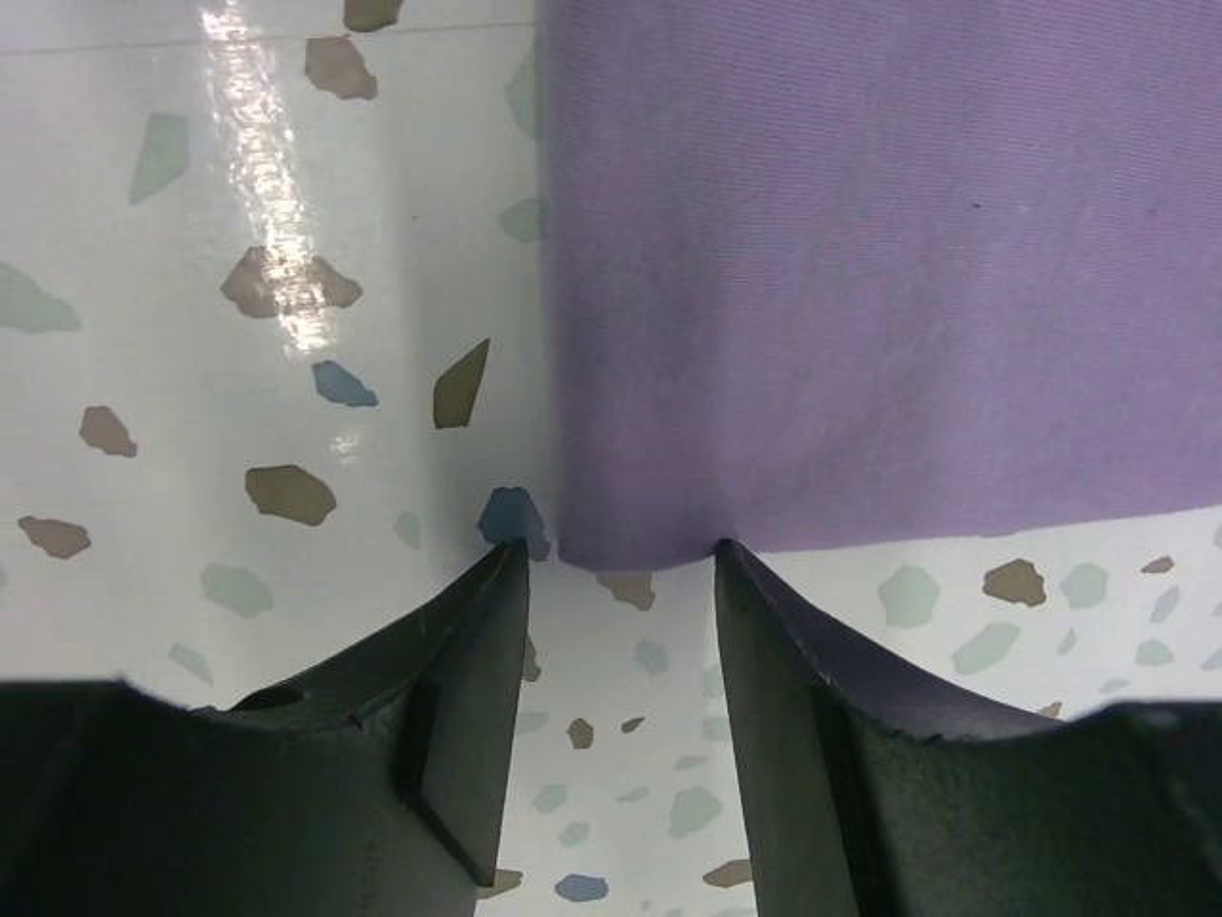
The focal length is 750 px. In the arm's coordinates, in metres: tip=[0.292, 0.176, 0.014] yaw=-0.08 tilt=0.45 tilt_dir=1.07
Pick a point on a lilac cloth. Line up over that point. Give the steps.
Lilac cloth: pixel (888, 249)
Where the gripper would land: (615, 549)
Error right in the picture ~ 0.049 m
Error up in the picture ~ 0.058 m
Picture right, in the arm's axes = (cos(yaw), sin(yaw)) = (cos(-0.08), sin(-0.08)) = (0.997, -0.080)
Picture up, in the arm's axes = (-sin(yaw), cos(yaw)) = (0.080, 0.997)
Move = error right * picture right + error up * picture up = 0.049 * (0.997, -0.080) + 0.058 * (0.080, 0.997) = (0.053, 0.054) m
New position = tip + move = (0.292, 0.176) + (0.053, 0.054) = (0.345, 0.230) m
Length of the move = sqrt(0.053**2 + 0.054**2) = 0.076 m
Already lined up (within 0.02 m)? 0.076 >= 0.02, so no
